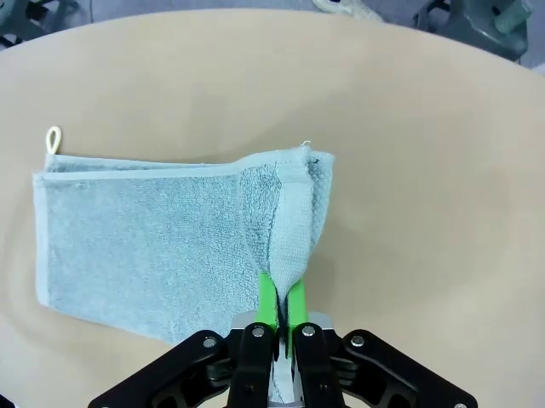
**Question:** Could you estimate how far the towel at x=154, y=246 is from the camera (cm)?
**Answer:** Approx. 27.6 cm

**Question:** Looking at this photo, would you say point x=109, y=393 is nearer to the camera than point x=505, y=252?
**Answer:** Yes

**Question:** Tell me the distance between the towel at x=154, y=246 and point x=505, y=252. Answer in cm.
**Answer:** Approx. 35.1 cm

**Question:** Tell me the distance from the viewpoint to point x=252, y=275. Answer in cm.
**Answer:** Approx. 27.1 cm

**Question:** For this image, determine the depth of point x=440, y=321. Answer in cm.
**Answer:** Approx. 26.4 cm

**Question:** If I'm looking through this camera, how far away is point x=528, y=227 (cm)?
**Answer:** Approx. 24.7 cm

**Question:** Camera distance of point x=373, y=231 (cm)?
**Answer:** Approx. 26.1 cm

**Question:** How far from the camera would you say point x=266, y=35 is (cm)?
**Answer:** Approx. 25.0 cm

